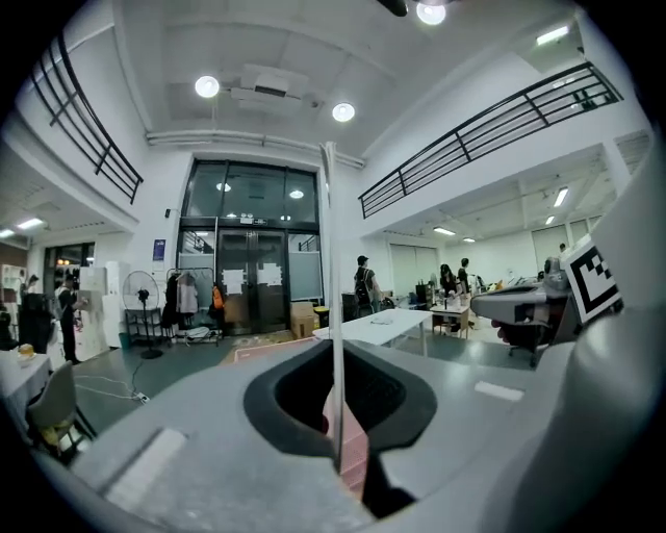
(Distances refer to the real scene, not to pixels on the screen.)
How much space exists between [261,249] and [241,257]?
1.619 ft

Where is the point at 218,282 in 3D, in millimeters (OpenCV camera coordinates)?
(-2484, 392, 2980)

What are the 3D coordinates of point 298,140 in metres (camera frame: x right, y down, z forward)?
(-0.918, -3.404, 3.567)

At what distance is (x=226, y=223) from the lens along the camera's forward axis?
10.275 feet

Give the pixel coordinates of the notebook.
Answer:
(329,260)

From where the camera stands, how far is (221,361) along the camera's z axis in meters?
1.837

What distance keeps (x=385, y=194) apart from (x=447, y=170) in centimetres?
165.2

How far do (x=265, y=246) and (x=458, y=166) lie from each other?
14.038 feet

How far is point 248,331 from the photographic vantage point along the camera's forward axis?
3.134m

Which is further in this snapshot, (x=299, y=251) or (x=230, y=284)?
(x=299, y=251)

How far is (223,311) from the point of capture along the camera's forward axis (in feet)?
9.700

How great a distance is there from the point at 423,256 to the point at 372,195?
3442mm

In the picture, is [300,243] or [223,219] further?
[300,243]

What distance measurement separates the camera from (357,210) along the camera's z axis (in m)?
4.540

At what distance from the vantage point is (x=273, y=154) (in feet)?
11.565

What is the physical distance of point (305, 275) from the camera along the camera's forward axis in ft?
12.974

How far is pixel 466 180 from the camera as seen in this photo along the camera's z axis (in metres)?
1.867

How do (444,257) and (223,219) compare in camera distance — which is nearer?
(223,219)
